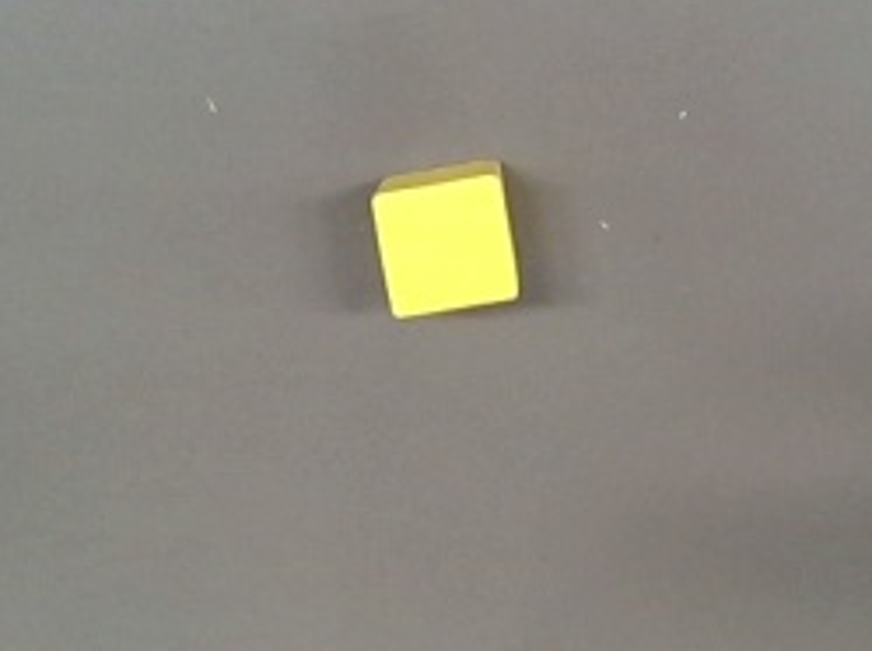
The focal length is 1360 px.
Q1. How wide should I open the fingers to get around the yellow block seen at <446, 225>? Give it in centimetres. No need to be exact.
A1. 5cm

